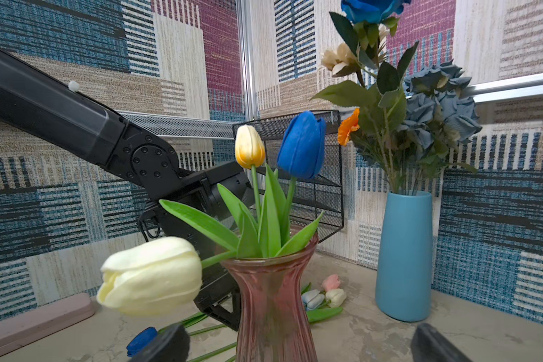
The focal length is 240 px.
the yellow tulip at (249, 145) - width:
32 millimeters.
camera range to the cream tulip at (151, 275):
123 millimeters.
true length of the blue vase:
211 millimeters.
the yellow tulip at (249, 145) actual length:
47 millimeters.
